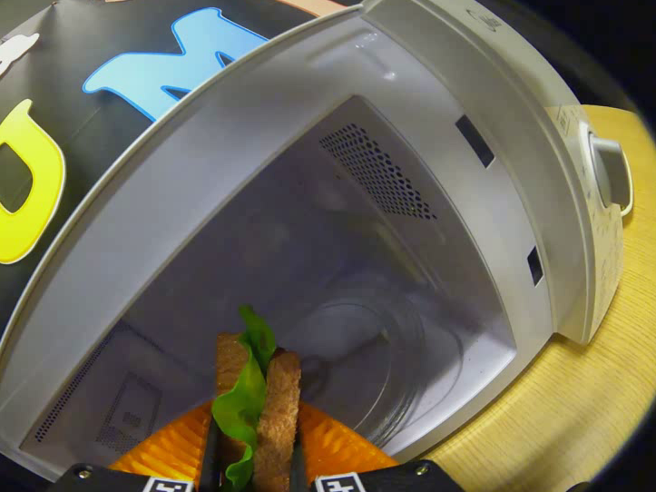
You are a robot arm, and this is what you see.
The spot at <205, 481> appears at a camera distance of 5.2 centimeters.
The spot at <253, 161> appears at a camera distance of 7.1 centimeters.
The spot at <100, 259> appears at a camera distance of 5.9 centimeters.
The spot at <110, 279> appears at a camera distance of 6.2 centimeters.
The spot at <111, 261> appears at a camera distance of 6.1 centimeters.
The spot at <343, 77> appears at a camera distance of 7.4 centimeters.
